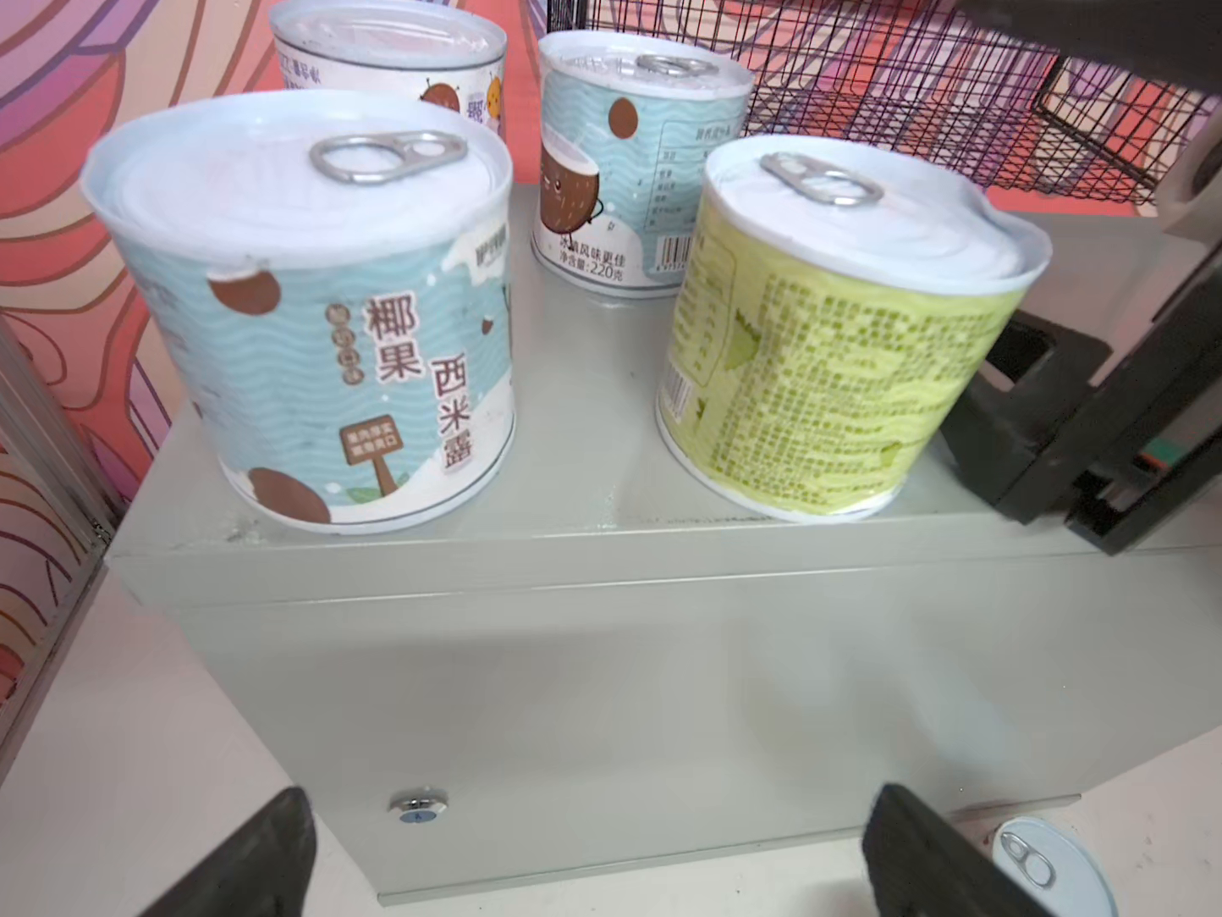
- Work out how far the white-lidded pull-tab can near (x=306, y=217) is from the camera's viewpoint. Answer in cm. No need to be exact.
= 10
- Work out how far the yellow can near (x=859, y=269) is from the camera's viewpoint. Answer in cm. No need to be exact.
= 10
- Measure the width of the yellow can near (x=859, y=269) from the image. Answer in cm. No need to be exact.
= 7
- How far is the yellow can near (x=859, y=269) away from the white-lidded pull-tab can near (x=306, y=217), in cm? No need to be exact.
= 10
